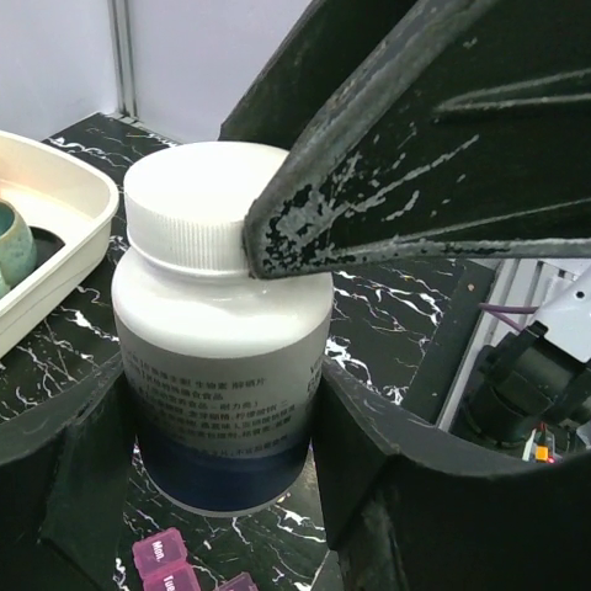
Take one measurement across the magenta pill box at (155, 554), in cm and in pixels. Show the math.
Physical size ≈ 4.0 cm
Opposite edges: (136, 563), (183, 543)
Size in the image = √((183 - 136)² + (563 - 543)²) = 51 px
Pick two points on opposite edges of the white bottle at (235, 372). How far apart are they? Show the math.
Physical size ≈ 9.1 cm
Opposite edges: (197, 142), (258, 509)
Size in the image = √((258 - 197)² + (509 - 142)²) = 372 px
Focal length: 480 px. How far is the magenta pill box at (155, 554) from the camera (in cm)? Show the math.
Depth = focal length × physical size / size in the image = 480 × 4.0 / 51 = 37.6 cm
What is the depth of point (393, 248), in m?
0.08
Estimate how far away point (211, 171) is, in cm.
9.7
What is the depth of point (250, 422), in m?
0.10
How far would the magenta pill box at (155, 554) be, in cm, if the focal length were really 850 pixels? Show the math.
Depth = focal length × physical size / size in the image = 850 × 4.0 / 51 = 66.7 cm
